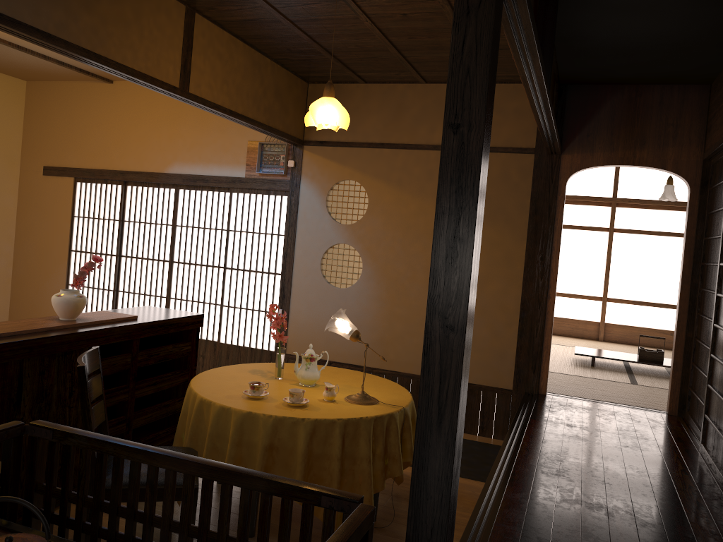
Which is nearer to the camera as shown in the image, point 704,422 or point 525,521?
point 525,521

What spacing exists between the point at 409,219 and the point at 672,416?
8.66ft

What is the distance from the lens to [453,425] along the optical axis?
61.2 inches

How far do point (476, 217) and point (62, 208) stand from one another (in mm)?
6524

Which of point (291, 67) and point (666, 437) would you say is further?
point (291, 67)

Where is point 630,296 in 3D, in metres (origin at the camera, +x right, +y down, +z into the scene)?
(5.48, 0.89, 12.76)

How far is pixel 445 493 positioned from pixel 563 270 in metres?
12.3

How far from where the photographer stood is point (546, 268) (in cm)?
521

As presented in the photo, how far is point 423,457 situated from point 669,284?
12.6m

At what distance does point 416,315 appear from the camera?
5.59 metres

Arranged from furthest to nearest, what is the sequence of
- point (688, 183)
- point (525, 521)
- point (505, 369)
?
point (505, 369) > point (688, 183) > point (525, 521)

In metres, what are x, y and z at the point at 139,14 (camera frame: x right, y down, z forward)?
(-1.32, -1.42, 3.73)

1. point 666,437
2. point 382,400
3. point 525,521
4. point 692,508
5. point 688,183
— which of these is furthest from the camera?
point 688,183

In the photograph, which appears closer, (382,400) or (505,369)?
(382,400)

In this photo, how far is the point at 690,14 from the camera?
3.52 m

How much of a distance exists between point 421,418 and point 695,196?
417 centimetres

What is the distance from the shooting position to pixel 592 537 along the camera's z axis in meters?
2.62

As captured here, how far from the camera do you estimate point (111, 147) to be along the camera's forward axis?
6.74 m

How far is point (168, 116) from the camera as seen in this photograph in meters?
6.50

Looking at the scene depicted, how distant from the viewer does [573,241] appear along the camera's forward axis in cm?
1311

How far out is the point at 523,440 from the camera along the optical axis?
391 centimetres

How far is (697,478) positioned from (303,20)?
371 cm

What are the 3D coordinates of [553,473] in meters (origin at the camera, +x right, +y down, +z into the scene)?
(1.03, 1.18, 3.35)
